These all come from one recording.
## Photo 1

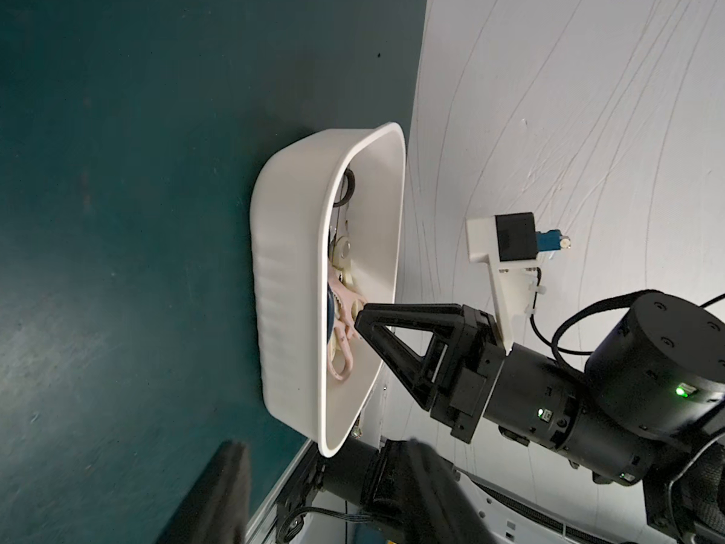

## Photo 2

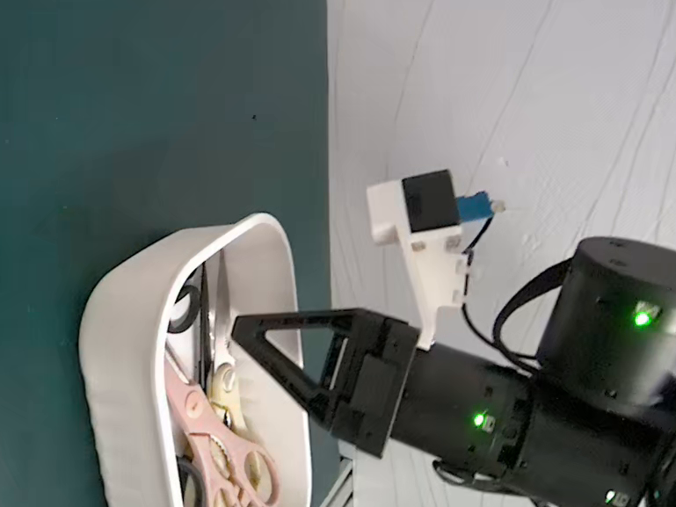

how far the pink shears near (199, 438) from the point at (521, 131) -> 43.4 centimeters
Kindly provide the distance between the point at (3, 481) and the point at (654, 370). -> 30.0 centimeters
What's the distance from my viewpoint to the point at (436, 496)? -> 74.8 centimeters
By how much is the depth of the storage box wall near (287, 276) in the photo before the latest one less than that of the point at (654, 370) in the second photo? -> 5.8 centimeters
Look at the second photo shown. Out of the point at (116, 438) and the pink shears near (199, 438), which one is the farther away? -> The pink shears near (199, 438)
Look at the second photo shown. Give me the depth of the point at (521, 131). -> 65.8 centimeters
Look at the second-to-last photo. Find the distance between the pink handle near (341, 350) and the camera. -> 41.1 centimeters
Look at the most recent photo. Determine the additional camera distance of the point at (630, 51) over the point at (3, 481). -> 37.8 centimeters
